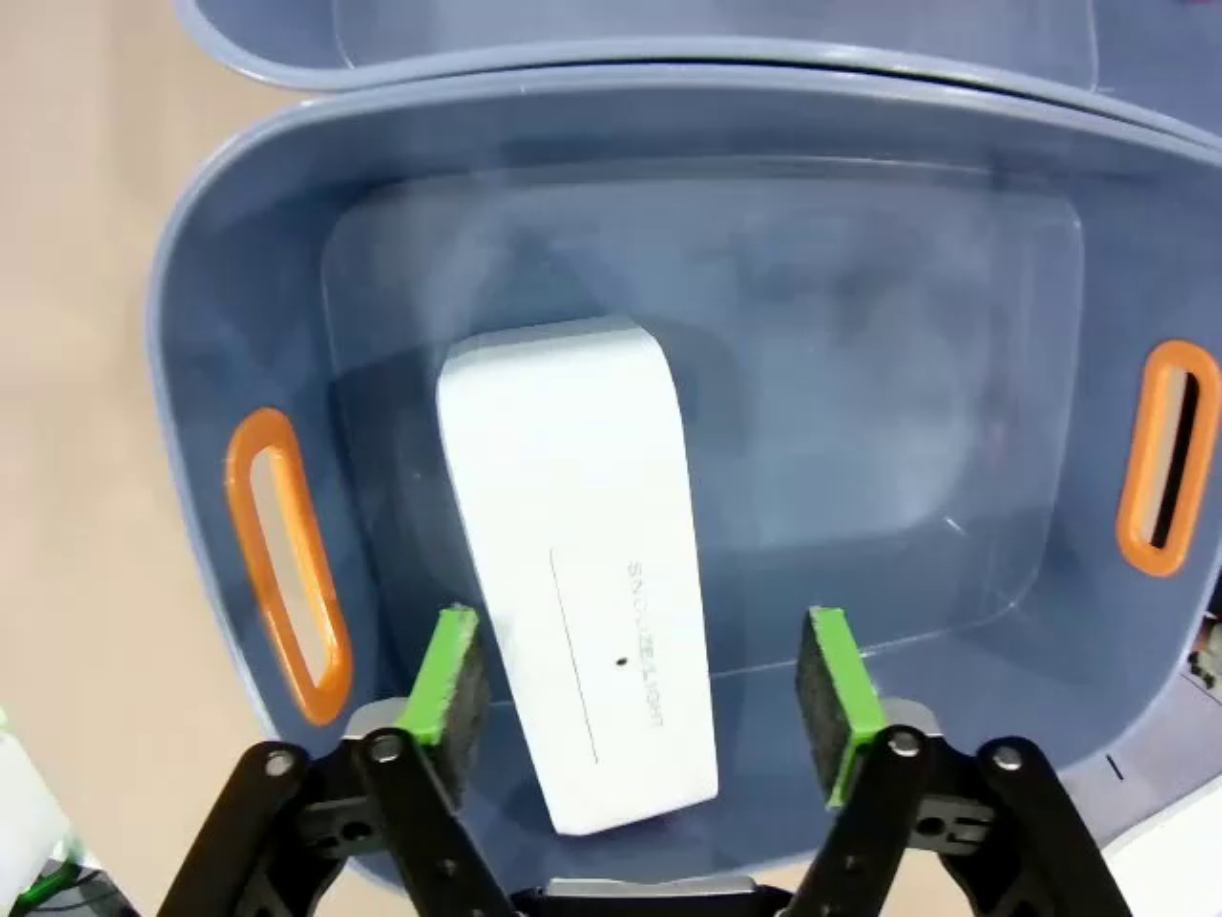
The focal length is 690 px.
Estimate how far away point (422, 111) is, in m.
0.105
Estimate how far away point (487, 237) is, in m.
0.191
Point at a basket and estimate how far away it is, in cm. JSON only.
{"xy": [230, 287], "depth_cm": 12.8}
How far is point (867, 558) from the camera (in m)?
0.243
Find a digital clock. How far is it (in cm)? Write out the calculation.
Position in the image: (573, 572)
Edge pixels: (484, 598), (695, 551)
Span in the image = sqrt((695 - 484)^2 + (598 - 551)^2) = 216 px
Actual span: about 4.5 cm
Distance = focal length * actual span / span in the image = 690 * 4.5 / 216 = 14.4 cm
